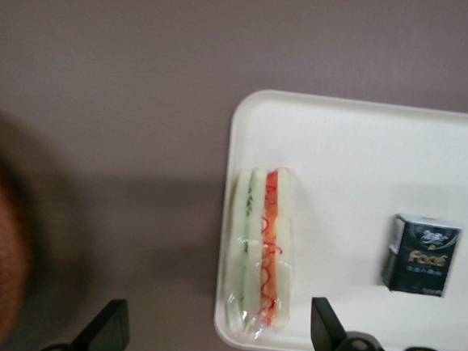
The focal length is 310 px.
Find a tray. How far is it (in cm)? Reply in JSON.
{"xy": [339, 145], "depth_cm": 29.8}
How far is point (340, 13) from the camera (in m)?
0.28
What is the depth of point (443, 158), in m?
0.30
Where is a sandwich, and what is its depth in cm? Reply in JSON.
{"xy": [260, 251], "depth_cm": 25.0}
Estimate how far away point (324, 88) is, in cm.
28.9
